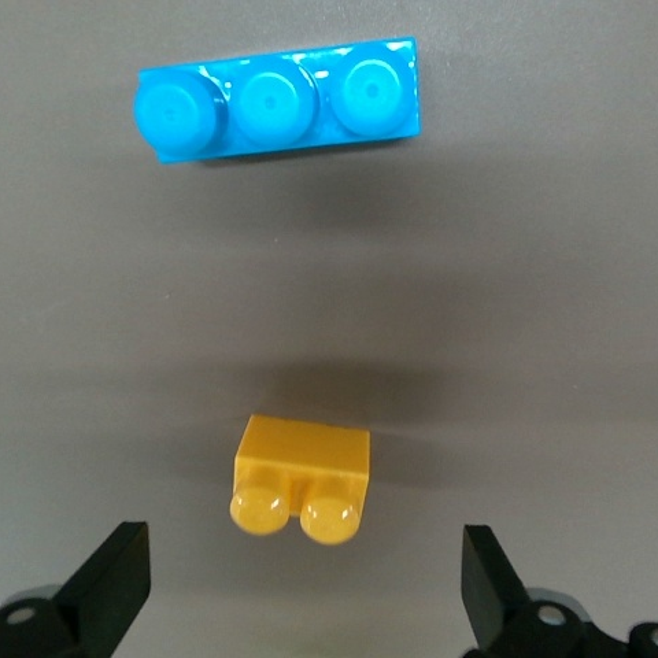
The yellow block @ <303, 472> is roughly 6.2 centimetres across.
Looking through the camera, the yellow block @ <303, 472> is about 24.3 centimetres away.
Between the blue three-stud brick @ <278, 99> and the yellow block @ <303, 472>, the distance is 15.7 centimetres.
